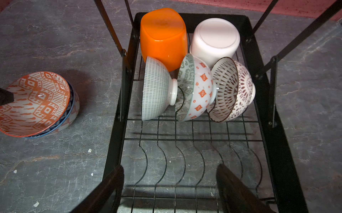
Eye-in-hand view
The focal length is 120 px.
Of the blue-edged bowl at column 69, row 110 and the dish rack at column 114, row 147, the one with less distance to the fingertips is the dish rack.
Of the orange bowl at column 162, row 36 and the white bowl at column 214, row 36, the one with less distance to the fingertips is the orange bowl.
